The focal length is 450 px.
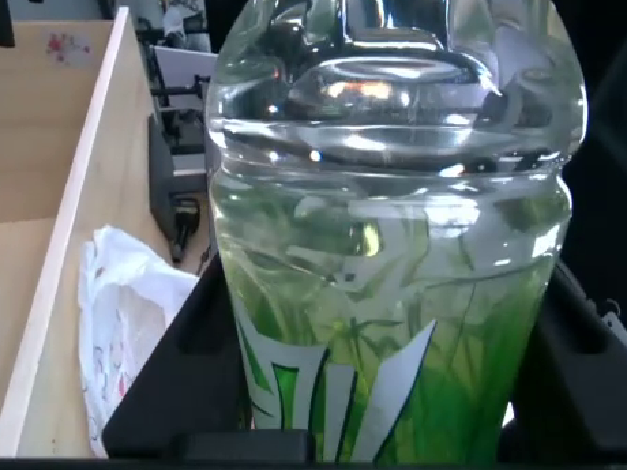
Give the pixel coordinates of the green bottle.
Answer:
[385,266]

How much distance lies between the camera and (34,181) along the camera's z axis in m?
1.097

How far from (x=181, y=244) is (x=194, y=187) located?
0.463ft

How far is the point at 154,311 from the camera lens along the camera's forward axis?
0.725 meters

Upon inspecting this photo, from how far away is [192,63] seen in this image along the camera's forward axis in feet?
4.369

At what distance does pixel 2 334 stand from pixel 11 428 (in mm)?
788

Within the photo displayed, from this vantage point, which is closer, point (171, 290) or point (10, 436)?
point (10, 436)

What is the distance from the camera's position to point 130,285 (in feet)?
2.112

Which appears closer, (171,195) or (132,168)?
(132,168)

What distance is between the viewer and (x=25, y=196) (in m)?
1.117

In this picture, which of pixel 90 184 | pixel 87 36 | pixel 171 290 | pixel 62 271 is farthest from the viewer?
pixel 87 36

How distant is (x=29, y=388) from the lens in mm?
378

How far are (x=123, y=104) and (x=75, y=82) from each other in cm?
24.5

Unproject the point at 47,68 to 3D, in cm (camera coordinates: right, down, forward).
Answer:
(-53.4, -33.5, 93.5)

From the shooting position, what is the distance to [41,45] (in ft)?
2.981

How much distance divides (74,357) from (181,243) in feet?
2.144

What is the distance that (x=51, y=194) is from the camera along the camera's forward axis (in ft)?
3.693

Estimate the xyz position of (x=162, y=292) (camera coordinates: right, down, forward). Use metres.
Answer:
(-0.228, 0.088, 0.698)
